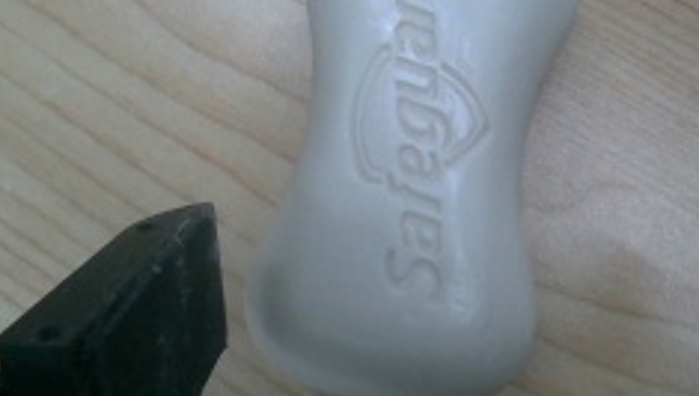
Find the depth of pixel <132, 147>.
Answer:
14.5 centimeters
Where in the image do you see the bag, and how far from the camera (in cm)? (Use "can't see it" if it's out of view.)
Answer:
can't see it
Find the soap bar. Give the pixel, then the depth in cm. (Use "can't see it" if it's out of view.)
Answer:
<429, 135>, 10.3 centimeters
